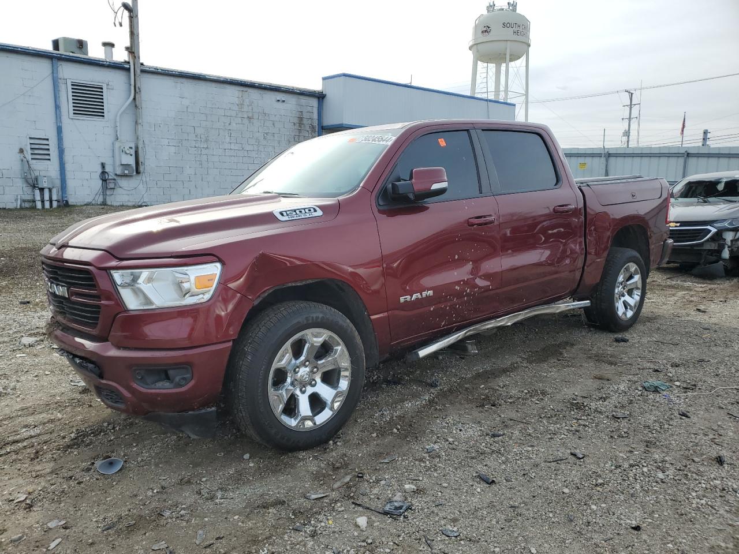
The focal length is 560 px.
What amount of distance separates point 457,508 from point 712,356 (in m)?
3.45

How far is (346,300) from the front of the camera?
11.4 feet

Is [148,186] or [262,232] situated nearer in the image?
[262,232]

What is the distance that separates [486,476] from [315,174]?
2.27 meters

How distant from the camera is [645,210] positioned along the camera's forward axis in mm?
5668

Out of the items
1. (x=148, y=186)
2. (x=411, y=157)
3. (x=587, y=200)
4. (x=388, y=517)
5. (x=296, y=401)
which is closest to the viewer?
(x=388, y=517)

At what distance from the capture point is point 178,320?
272 cm

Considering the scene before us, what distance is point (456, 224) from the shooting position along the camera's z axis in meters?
3.87

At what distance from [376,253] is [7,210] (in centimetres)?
1525

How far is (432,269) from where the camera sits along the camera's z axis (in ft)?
12.3

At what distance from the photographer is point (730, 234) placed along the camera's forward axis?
864 cm

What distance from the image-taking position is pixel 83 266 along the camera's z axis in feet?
9.36

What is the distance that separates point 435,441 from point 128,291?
193 centimetres

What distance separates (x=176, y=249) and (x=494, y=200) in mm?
2425

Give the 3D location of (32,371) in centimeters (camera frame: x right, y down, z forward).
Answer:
(-270, 76, 449)

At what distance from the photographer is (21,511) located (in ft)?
8.86

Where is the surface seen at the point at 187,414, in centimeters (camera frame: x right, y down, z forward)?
(-92, 70, 285)

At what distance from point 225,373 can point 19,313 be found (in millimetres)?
4425

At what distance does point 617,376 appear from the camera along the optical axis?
14.5ft

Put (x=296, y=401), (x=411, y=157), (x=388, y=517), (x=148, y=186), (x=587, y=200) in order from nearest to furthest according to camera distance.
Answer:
(x=388, y=517) → (x=296, y=401) → (x=411, y=157) → (x=587, y=200) → (x=148, y=186)

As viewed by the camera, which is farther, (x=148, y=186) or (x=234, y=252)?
(x=148, y=186)

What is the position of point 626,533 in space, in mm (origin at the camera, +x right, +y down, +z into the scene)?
(1133, 1133, 2469)
